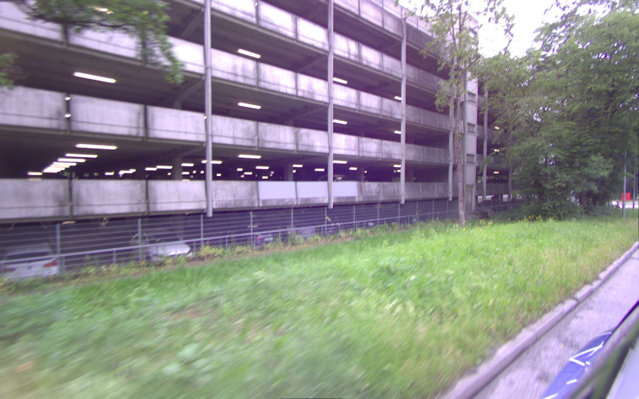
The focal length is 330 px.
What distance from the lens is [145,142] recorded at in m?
13.5

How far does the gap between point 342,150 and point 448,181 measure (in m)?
17.9

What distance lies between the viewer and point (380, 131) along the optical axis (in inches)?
1184

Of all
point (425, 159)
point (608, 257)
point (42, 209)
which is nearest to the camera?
point (608, 257)

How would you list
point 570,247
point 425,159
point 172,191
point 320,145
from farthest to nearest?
point 425,159 > point 320,145 > point 172,191 > point 570,247

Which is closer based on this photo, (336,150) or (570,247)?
(570,247)

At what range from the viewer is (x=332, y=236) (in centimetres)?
1948

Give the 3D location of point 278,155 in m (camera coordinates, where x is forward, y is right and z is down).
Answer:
(19.50, -2.19, -2.31)

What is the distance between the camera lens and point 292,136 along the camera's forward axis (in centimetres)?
1763

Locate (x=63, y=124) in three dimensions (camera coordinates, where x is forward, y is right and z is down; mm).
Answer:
(11221, -8553, -2313)

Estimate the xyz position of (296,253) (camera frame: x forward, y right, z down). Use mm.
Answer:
(14551, -828, 2462)

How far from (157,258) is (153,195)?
8.18 ft

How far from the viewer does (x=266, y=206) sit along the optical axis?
1679cm

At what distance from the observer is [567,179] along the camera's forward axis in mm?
21482

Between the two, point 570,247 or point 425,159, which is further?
point 425,159

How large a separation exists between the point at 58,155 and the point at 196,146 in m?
10.4

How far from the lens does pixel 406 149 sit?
2470 cm

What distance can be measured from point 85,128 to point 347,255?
10893 millimetres

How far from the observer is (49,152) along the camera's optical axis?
58.3ft

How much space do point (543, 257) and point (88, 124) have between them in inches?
551

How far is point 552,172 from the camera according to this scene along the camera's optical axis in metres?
21.8

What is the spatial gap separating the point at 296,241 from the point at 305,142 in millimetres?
5273

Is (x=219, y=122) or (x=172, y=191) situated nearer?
(x=172, y=191)
